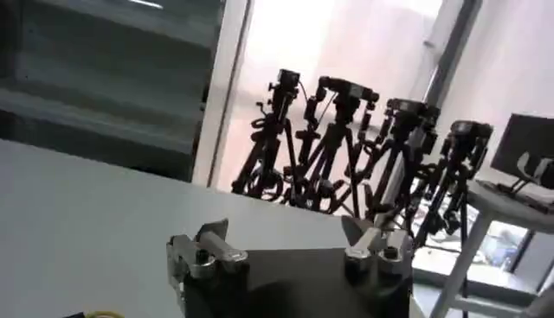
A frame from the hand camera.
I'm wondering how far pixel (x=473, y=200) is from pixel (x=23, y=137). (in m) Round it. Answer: Approximately 2.04m
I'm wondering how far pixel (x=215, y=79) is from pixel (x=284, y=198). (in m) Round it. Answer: Approximately 0.57m
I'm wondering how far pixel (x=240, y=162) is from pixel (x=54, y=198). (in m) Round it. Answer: Approximately 1.16m
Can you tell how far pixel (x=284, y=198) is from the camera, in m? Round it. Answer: Approximately 1.22m
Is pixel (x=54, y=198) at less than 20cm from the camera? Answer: Nope
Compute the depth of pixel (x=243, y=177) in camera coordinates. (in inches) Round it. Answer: Approximately 45in
